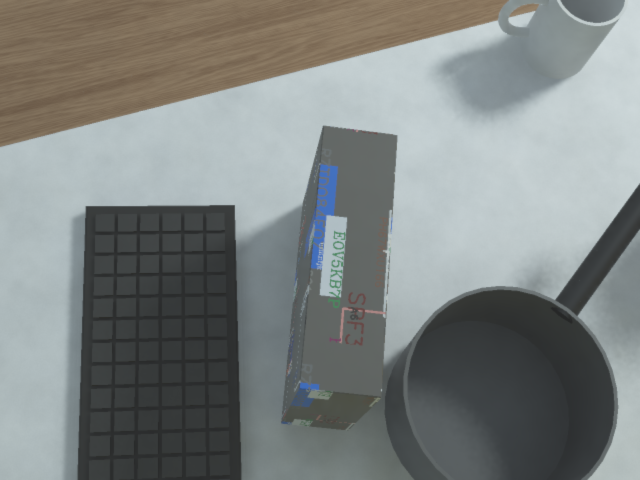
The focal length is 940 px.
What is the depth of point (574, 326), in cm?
75.9
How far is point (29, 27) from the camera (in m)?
1.776
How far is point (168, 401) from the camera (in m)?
0.769
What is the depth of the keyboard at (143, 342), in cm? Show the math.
Physical span ≈ 12.9 cm
Edges: (81, 342), (237, 342)
Span in the image = 237 − 81 = 156 px
Distance = focal length × physical span / span in the image = 940 × 12.9 / 156 = 77.7 cm
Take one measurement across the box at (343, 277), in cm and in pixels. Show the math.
Physical span ≈ 24.7 cm
Edges: (329, 428), (358, 130)
Span in the image = √((358 − 329)² + (428 − 130)²) = 299 px
